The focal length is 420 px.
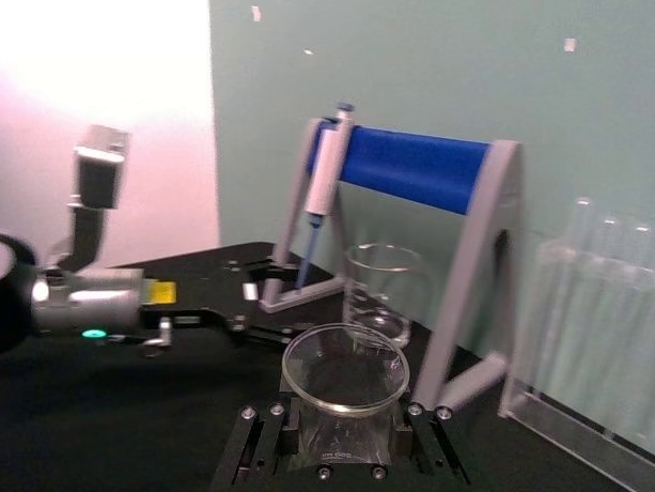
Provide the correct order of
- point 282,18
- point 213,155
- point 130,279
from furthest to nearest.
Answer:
point 213,155, point 282,18, point 130,279

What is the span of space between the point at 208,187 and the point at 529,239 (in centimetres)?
83.5

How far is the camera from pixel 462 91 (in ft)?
1.60

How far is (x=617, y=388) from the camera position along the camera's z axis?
0.41m

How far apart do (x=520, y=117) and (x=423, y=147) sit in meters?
0.11

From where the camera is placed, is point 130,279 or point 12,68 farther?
point 12,68

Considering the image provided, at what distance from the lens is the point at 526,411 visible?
43.3 centimetres

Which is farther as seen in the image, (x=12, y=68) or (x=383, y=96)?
(x=12, y=68)

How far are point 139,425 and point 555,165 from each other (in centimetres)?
48.0

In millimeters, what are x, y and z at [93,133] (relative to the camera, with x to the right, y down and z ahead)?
(-148, -72, 263)

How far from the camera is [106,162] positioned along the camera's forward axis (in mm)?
251

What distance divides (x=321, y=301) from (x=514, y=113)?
0.37 m

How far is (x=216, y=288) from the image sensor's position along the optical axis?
381 mm

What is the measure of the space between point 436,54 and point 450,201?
21.5cm

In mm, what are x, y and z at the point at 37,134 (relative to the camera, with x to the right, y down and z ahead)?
(-591, -228, 844)

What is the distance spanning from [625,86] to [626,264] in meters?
0.16

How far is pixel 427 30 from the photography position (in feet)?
1.67

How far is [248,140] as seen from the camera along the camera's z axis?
921 millimetres

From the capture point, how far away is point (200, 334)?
0.55 metres

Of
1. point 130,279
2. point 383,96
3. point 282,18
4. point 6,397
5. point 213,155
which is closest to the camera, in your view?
point 130,279

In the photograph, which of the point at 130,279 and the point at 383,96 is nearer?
the point at 130,279

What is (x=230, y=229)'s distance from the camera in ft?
3.56

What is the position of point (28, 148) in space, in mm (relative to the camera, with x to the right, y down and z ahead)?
(-610, -200, 843)
